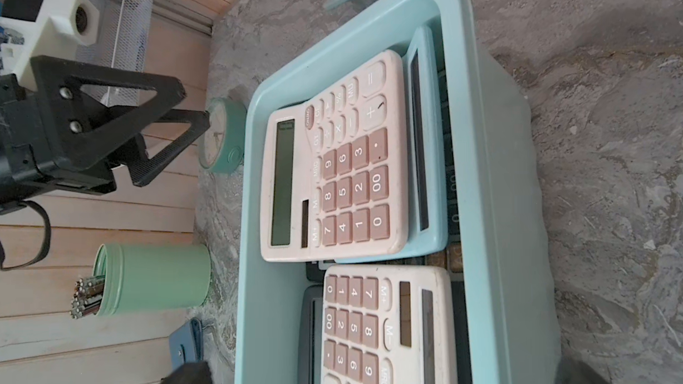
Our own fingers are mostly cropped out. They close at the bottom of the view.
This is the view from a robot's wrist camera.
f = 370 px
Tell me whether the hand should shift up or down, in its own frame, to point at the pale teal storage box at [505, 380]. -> Down.
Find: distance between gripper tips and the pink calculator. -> Approx. 0.186m.
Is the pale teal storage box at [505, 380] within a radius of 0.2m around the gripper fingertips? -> Yes.
